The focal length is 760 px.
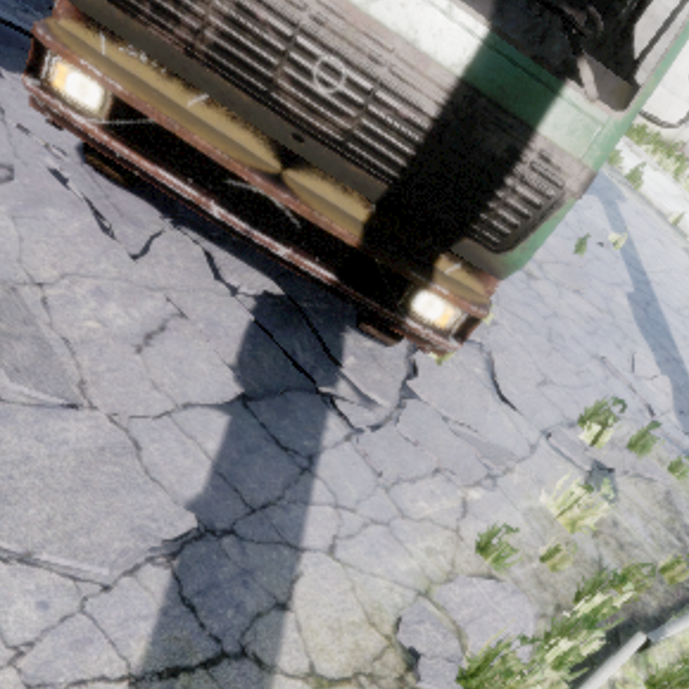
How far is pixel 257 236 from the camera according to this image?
4523 millimetres

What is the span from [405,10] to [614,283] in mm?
8181

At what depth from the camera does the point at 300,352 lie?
5.72m

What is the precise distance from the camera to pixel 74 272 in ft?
16.6

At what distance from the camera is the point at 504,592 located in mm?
4716

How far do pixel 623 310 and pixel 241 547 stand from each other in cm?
812

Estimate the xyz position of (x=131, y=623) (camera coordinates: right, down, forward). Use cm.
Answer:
(-99, 130, 333)

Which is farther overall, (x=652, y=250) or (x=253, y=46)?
(x=652, y=250)

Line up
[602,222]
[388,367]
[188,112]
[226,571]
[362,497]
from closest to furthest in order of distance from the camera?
[226,571] → [188,112] → [362,497] → [388,367] → [602,222]

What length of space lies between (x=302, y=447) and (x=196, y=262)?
1793 mm

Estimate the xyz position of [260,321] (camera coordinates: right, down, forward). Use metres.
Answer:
(-0.63, -0.13, 5.75)

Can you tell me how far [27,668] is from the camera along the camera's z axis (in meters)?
2.93

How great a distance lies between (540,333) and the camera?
8534 mm

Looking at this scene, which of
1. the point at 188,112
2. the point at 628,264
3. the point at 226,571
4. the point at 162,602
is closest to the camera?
the point at 162,602

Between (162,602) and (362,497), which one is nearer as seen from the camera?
(162,602)

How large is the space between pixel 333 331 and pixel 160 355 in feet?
5.64

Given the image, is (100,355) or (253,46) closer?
(253,46)

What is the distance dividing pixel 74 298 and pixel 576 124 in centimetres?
306

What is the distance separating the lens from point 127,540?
3.58 meters

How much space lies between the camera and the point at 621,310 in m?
10.7

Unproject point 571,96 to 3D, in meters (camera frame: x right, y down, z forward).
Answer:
(1.13, -1.20, 4.15)

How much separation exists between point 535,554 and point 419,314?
2.05 m

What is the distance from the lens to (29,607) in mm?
3151
